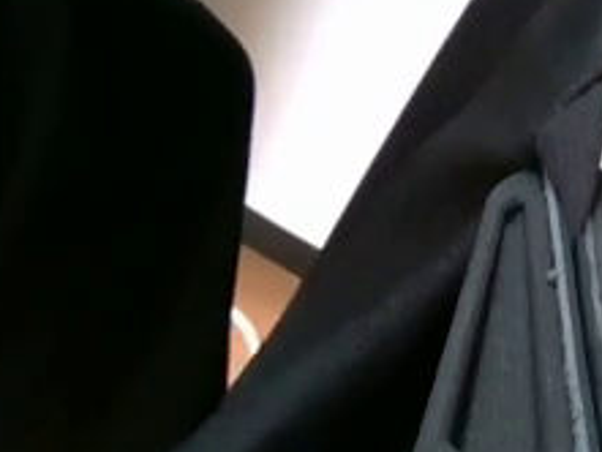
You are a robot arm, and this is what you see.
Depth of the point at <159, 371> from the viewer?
about 52.4 cm
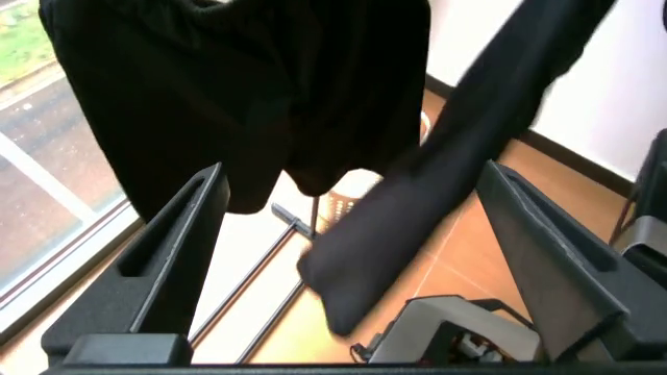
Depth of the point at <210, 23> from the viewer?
about 33.5 cm
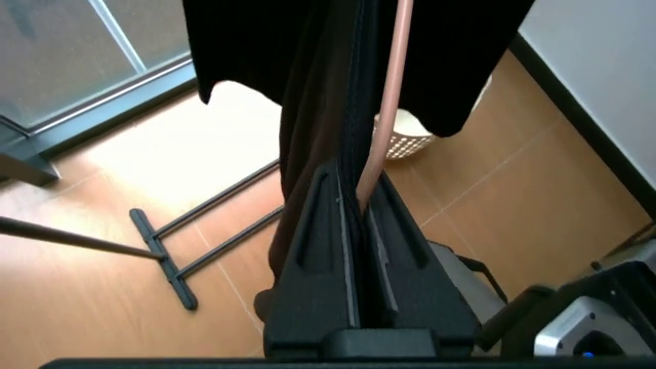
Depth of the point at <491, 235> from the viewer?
about 139.3 cm
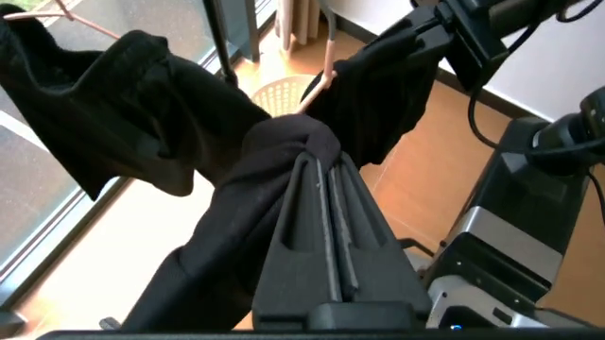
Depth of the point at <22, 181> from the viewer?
about 107.8 cm
